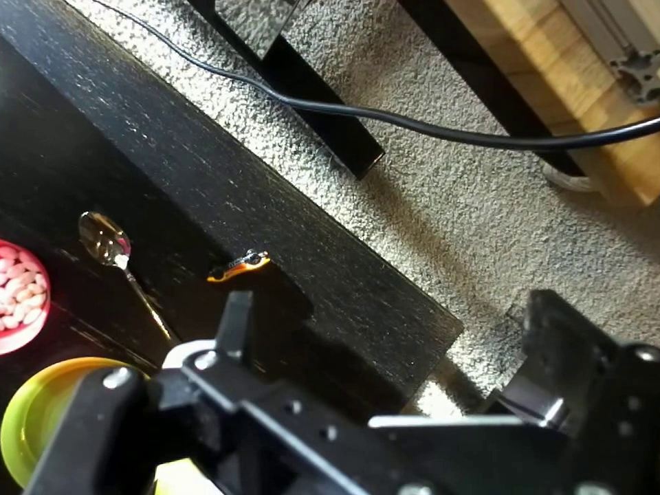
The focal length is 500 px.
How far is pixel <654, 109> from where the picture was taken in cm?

33.1 cm

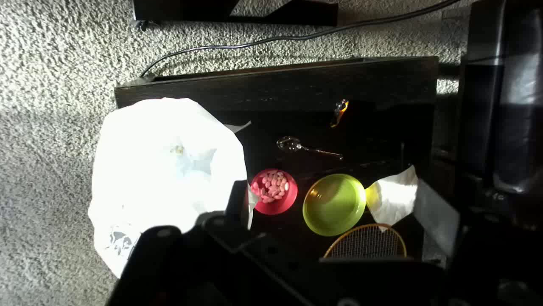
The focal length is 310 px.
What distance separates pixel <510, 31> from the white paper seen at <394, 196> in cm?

65.2 cm

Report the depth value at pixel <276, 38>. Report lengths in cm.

110.7 cm

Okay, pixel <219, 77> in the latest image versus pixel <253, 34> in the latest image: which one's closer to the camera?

Pixel <219, 77> in the latest image

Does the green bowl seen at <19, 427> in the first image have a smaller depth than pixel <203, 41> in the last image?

Yep

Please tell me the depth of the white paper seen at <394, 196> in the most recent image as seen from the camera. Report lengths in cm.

90.0 cm

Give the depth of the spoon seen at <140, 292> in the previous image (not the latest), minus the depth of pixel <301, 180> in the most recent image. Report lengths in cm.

-26.6 cm

